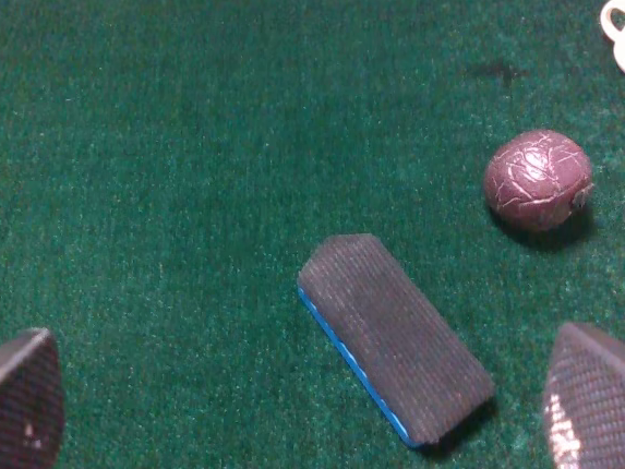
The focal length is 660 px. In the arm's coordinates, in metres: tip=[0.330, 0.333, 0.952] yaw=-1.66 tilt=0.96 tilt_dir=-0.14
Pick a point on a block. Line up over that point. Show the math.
Block: at (397, 337)
Where the gripper would land: below the image
Gap right in the image ≈ 0.073 m
Gap up in the image ≈ 0.085 m
Image right, in the arm's axes = (cos(yaw), sin(yaw)) = (cos(-1.66), sin(-1.66)) = (-0.089, -0.996)
Image up, in the arm's axes = (-sin(yaw), cos(yaw)) = (0.996, -0.089)
Move = gap right × image right + gap up × image up = 0.073 × (-0.089, -0.996) + 0.085 × (0.996, -0.089) = (0.078, -0.080) m
Goal = tip + move = (0.330, 0.333) + (0.078, -0.080) = (0.408, 0.253) m
Distance to move = √(0.078² + (-0.080)²) = 0.112 m
Lined up before the move (within 0.02 m)? 0.112 ≥ 0.02, so no
